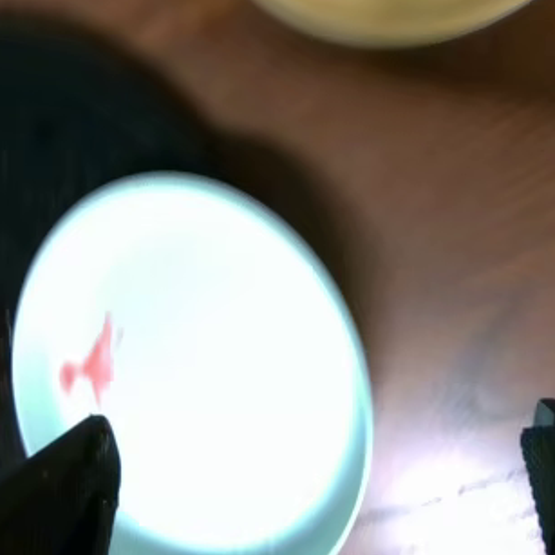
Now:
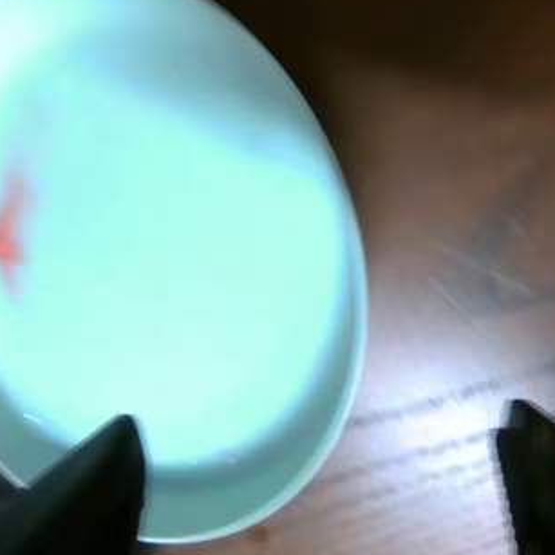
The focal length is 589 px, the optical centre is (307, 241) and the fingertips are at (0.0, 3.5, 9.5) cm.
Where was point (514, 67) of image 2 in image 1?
[483, 239]
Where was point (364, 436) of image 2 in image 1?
[380, 528]
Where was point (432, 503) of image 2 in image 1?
out of view
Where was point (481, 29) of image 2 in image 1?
[457, 213]
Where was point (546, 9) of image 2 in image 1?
[505, 197]
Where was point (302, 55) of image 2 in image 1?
[324, 236]
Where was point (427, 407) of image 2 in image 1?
[430, 504]
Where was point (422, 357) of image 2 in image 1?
[423, 461]
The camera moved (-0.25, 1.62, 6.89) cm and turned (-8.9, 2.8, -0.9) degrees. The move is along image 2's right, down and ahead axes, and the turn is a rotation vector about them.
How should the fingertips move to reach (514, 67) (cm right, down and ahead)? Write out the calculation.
Match in image 1: (483, 239)
Lens distortion: small
With the camera's turn undone = (483, 239) rotated by (8.9, -2.8, 0.9) degrees = (455, 150)
Disparity in y = 150 - 67 = 83 px
Pixels from centre = 150 - 241 = -91 px
Depth = (focal length · move down - pixels from centre · move ahead) / disparity = (589 · 1.62 - (-91) · 6.89) / 83 = (954.18 - (-626.99)) / 83 = 1581.17 / 83 = 19.1 cm
Right of the camera = (x - centre x) · depth / focal length = (514 - 307) · 19.1 / 589 = 6.7 cm
Down from the camera = (y - centre y) · depth / focal length = (67 - 241) · 19.1 / 589 = -5.6 cm
From the fingertips = (right, down, depth) - fingertips = (6.7, -5.6, 19.1) - (0.0, 3.5, 9.5) = (6.7, -9.1, 9.6) cm
Between the fingers? no
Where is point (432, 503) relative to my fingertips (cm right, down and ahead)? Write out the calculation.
Match in image 1: out of view, so can't triangulate
Depth by eye ≈ 22.2 cm
Right of the camera ≈ 4.8 cm
Down from the camera ≈ 10.0 cm
From the fingertips = (right, down, depth) - fingertips = (4.8, 10.0, 22.2) - (0.0, 3.5, 9.5) = (4.8, 6.5, 12.7) cm
Between the fingers? no
